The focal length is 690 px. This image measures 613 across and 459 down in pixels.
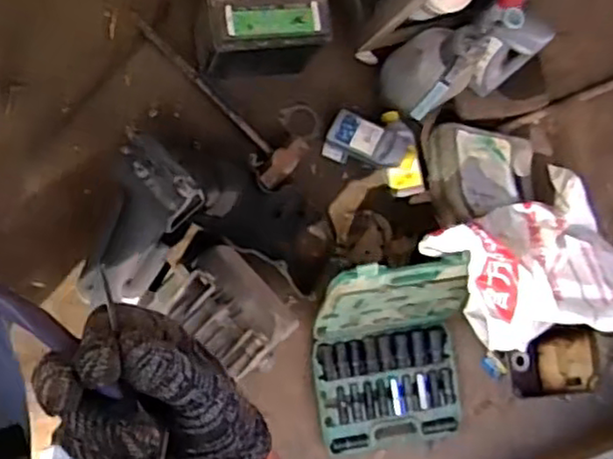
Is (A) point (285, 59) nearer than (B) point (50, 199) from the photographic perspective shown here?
No

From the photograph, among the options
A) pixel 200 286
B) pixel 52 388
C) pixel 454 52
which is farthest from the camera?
pixel 454 52

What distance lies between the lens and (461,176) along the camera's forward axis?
1.476 meters

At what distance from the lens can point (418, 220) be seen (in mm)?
1571

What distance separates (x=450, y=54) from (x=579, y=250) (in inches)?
19.22

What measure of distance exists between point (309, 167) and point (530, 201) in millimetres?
464

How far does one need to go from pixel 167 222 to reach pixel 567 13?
1152 mm

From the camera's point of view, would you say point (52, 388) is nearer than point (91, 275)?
Yes

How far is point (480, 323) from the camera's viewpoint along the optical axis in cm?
144.9

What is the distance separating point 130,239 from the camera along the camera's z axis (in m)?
1.266

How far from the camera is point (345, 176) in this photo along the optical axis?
1570 millimetres

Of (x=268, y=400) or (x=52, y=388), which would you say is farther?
(x=268, y=400)

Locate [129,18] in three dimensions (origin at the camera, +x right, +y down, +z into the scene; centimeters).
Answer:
(-36.9, -43.6, 145.2)

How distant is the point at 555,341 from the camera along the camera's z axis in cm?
161.1

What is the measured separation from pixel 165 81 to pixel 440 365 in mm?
857

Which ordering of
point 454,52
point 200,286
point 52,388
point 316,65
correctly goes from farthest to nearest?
point 316,65
point 454,52
point 200,286
point 52,388

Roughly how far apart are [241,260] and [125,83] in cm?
45.0

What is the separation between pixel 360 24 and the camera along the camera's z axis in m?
1.519

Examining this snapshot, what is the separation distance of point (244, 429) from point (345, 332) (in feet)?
3.774

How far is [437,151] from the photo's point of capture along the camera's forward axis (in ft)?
5.113

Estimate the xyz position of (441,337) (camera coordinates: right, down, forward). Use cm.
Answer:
(29.7, 24.2, 156.1)

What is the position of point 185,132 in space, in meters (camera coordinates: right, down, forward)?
(-0.252, -0.200, 1.440)

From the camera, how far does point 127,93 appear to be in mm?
1430
